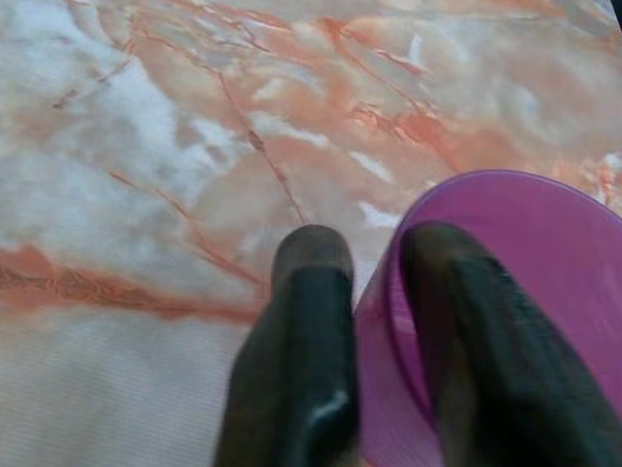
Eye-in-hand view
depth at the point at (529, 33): 31.8 cm
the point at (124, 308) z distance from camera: 14.9 cm
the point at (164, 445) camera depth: 13.1 cm
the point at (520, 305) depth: 6.9 cm
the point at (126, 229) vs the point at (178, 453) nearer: the point at (178, 453)
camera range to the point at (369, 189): 20.5 cm
